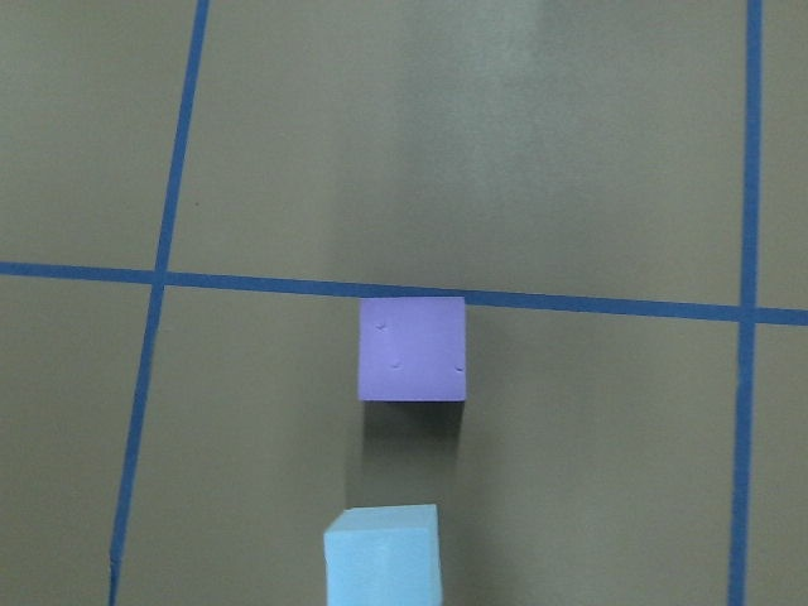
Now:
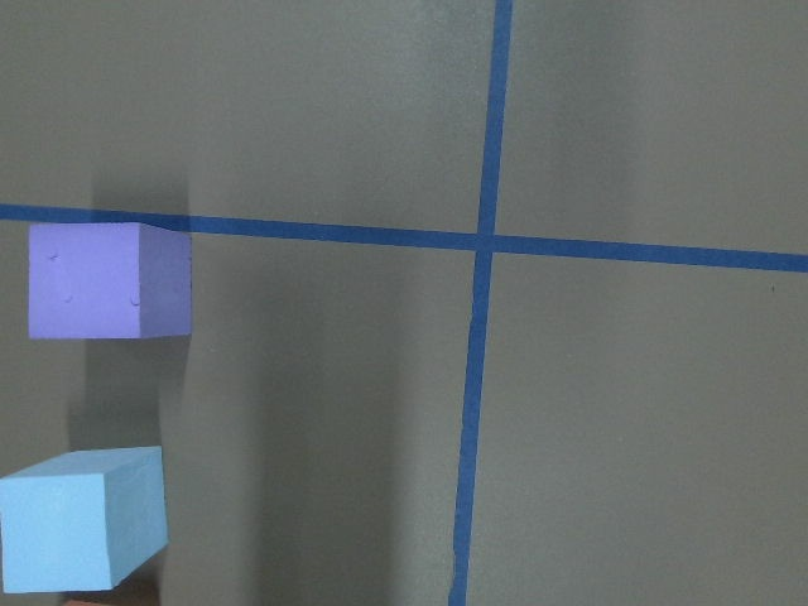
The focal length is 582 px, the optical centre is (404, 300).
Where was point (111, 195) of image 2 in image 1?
[390, 272]
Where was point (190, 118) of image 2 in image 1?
[462, 205]
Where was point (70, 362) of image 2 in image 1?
[349, 424]
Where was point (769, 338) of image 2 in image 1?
out of view
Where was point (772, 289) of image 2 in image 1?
out of view
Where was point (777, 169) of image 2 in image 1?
out of view
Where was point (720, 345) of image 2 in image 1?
out of view
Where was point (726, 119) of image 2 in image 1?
out of view
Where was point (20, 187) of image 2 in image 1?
[307, 265]
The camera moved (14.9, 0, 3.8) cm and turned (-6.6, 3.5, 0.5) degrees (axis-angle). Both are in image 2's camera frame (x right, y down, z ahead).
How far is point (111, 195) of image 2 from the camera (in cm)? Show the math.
Match in image 1: (390, 272)
Lens distortion: small
Corrected for the turn = (390, 272) rotated by (6.6, -3.5, -0.5) degrees = (353, 204)
Parallax in x = 353 − 111 = 242 px
Pixels from centre = 353 − 404 = -51 px
Depth = (focal length × move right − pixels from centre × move ahead) ÷ parallax = (582 × 14.9 − (-51) × 3.8) ÷ 242 = (8671.8 − (-193.8)) ÷ 242 = 8865.6 ÷ 242 = 36.6 cm
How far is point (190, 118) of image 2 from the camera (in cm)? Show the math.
Match in image 1: (462, 205)
Lens distortion: small
Corrected for the turn = (462, 205) rotated by (6.6, -3.5, -0.5) degrees = (426, 135)
Parallax in x = 426 − 190 = 236 px
Pixels from centre = 426 − 404 = 22 px
Depth = (focal length × move right − pixels from centre × move ahead) ÷ parallax = (582 × 14.9 − 22 × 3.8) ÷ 236 = (8671.8 − 83.6) ÷ 236 = 8588.2 ÷ 236 = 36.4 cm
